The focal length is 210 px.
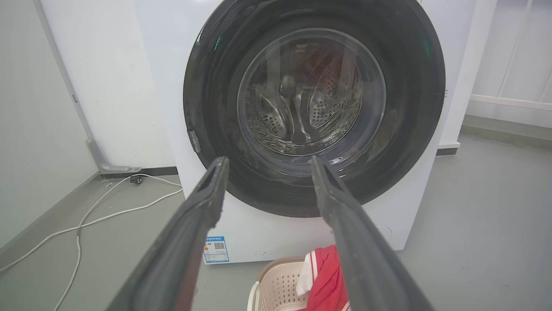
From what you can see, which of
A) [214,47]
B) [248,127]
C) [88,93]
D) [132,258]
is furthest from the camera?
[88,93]

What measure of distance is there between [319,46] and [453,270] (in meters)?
0.744

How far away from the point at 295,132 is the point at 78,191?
1.190 m

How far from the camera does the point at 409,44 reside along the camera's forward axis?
35.2cm

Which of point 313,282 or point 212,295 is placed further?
point 212,295

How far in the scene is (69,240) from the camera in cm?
79.4

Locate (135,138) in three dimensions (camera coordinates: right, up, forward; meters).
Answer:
(-0.717, 0.055, 1.085)

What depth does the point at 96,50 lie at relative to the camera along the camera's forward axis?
89.3cm

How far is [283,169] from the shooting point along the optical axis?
50.6cm

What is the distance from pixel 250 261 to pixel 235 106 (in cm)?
47.2

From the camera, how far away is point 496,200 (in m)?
0.835

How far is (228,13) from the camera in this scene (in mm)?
331

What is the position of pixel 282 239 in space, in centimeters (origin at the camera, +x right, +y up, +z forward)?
(2.5, -25.5, 59.4)

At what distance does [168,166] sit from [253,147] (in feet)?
2.853

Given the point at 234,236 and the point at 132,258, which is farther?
the point at 132,258

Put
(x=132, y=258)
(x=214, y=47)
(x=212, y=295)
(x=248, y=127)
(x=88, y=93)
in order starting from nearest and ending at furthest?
(x=214, y=47), (x=248, y=127), (x=212, y=295), (x=132, y=258), (x=88, y=93)

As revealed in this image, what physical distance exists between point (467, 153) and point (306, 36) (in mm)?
1359

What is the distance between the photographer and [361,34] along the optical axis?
362 mm

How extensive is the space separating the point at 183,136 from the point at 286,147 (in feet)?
0.778

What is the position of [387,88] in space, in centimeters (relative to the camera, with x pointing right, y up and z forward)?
(22.2, 11.9, 40.9)

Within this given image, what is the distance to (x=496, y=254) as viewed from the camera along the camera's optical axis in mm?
623

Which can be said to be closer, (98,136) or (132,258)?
(132,258)

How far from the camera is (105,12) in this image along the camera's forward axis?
2.716 ft
